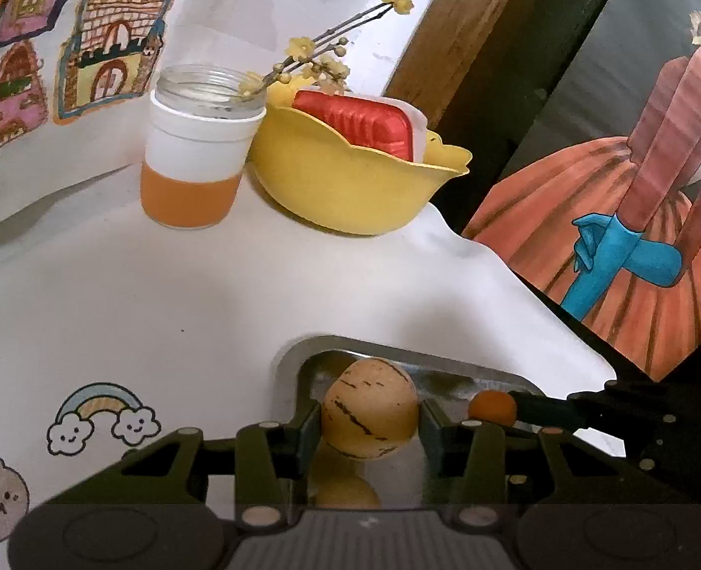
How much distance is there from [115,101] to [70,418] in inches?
7.72

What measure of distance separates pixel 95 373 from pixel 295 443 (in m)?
0.12

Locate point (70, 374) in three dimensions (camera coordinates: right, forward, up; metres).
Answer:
(-0.142, 0.143, -0.041)

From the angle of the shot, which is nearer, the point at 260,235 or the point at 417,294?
the point at 260,235

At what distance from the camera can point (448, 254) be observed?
40.0 centimetres

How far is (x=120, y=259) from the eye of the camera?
8.39 inches

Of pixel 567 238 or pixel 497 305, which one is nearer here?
pixel 497 305

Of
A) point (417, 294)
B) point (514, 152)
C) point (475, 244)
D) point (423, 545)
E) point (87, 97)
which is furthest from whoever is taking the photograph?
point (514, 152)

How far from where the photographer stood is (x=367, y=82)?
426 millimetres

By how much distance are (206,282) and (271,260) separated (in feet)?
0.19

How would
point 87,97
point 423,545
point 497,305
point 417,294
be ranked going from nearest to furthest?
1. point 423,545
2. point 87,97
3. point 417,294
4. point 497,305

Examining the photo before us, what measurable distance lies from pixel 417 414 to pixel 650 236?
670mm

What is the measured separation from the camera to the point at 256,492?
6.5cm

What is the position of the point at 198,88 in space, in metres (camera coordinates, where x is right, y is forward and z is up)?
(-0.105, 0.214, 0.137)

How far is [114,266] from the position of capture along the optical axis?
206 mm

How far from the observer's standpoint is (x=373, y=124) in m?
0.28

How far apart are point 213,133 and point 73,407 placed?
0.577 feet

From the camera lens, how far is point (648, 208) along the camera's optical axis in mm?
505

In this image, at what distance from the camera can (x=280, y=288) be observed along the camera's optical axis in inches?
10.03

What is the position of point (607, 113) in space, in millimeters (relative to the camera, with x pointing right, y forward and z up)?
(430, 472, 309)

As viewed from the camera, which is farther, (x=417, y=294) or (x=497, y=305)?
(x=497, y=305)

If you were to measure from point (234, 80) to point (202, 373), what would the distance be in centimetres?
20.5

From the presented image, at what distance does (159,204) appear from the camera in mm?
240
